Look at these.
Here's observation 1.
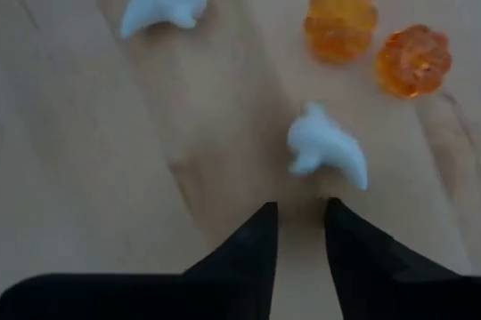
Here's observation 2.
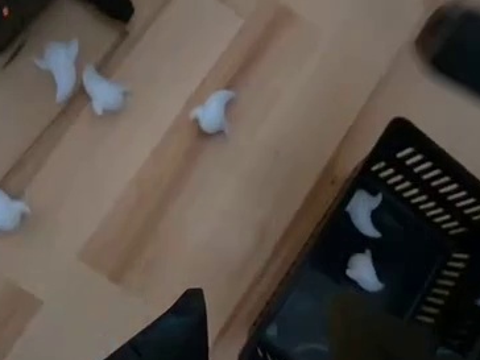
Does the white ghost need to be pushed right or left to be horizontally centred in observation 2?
right
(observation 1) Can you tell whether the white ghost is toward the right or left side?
right
